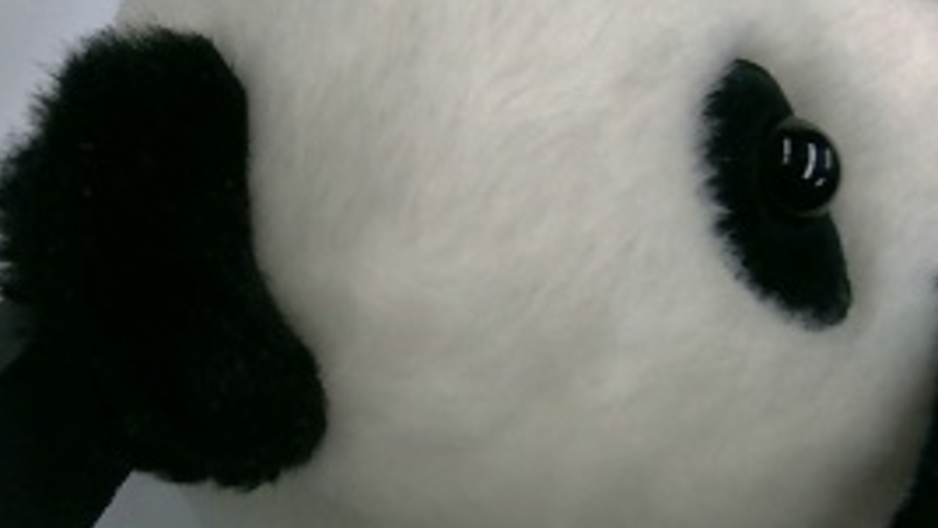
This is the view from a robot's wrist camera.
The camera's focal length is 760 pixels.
the panda at (x=502, y=180) distance to camera: 2.7 inches
est. length of the eye at (x=771, y=162): 1.1 inches
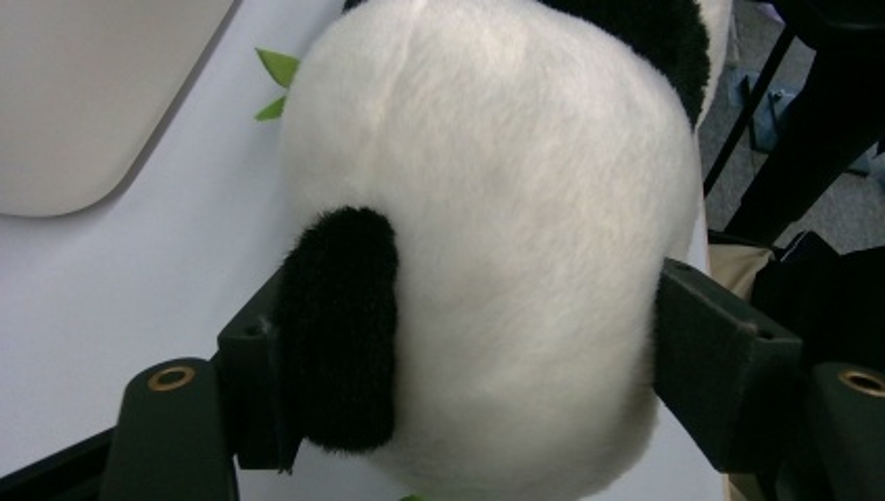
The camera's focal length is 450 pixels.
the black ear at (x=337, y=301) distance to camera: 2.7 inches
est. length of the black ear at (x=337, y=301): 1.5 inches
